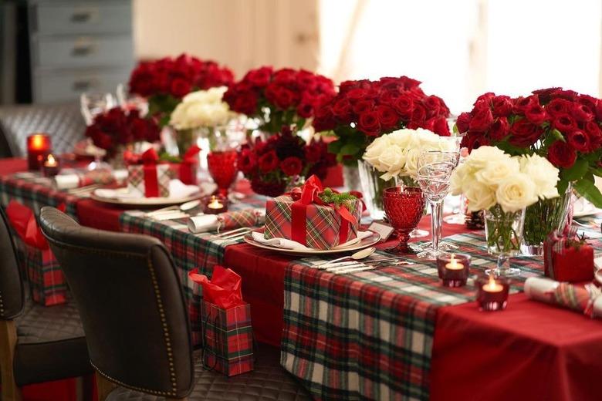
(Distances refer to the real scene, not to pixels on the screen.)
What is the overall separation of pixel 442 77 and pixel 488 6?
41cm

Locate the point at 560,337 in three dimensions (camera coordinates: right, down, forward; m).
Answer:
(0.39, 0.21, 1.33)

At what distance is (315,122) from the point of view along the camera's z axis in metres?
2.17

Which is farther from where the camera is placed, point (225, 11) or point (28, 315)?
point (225, 11)

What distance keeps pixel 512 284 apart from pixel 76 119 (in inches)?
107

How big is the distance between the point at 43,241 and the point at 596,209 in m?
1.47

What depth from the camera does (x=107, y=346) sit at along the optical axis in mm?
1638

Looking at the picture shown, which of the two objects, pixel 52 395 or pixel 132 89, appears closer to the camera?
pixel 52 395

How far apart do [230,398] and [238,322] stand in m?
0.16

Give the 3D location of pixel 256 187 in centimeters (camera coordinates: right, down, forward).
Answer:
(-12, -4, 230)

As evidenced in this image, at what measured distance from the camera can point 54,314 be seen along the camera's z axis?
7.58 ft

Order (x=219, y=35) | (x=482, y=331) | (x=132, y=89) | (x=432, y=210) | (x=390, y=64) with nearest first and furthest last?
(x=482, y=331) < (x=432, y=210) < (x=132, y=89) < (x=390, y=64) < (x=219, y=35)

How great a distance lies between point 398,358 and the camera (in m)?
1.54

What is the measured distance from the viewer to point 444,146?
1.97m

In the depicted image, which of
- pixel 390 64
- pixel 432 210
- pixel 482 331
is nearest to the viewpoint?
pixel 482 331

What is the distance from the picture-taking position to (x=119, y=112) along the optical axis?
2.95 metres

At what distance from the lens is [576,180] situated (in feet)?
5.66

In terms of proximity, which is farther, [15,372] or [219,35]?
[219,35]

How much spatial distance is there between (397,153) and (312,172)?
41 cm

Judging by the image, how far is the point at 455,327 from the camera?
4.70 feet

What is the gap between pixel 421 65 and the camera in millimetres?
4320

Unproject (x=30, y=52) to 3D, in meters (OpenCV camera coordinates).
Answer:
(-1.56, -0.85, 5.08)

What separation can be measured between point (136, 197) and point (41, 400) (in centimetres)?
66
